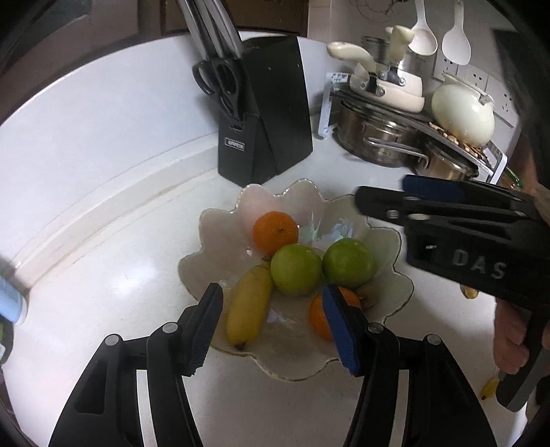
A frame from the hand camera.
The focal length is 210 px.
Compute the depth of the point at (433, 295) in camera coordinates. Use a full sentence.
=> The estimated depth of the point at (433, 295) from the camera is 202 millimetres.
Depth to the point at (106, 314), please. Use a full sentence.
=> Seen from the camera, the point at (106, 314) lies at a depth of 175 millimetres.
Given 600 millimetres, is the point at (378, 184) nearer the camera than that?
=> Yes
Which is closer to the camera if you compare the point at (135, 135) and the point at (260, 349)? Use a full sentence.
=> Of the point at (135, 135) and the point at (260, 349), the one in front from the camera's view is the point at (260, 349).
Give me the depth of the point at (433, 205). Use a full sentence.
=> The distance from the camera to the point at (433, 205) is 74 millimetres.
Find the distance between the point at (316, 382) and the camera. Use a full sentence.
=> The camera sees the point at (316, 382) at a depth of 150 millimetres.
